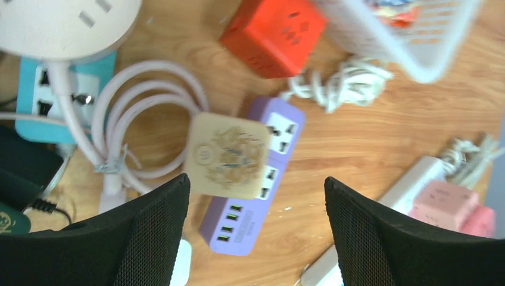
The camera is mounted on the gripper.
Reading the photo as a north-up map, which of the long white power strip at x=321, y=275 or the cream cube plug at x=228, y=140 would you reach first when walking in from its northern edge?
the cream cube plug
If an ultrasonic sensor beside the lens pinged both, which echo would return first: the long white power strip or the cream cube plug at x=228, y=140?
the cream cube plug
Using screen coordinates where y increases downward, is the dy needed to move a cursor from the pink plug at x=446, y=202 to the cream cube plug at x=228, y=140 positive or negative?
negative
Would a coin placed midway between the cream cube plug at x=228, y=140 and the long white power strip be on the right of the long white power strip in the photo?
no
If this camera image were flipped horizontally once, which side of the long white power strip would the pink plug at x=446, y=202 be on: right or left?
left
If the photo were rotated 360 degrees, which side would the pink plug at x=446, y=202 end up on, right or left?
right
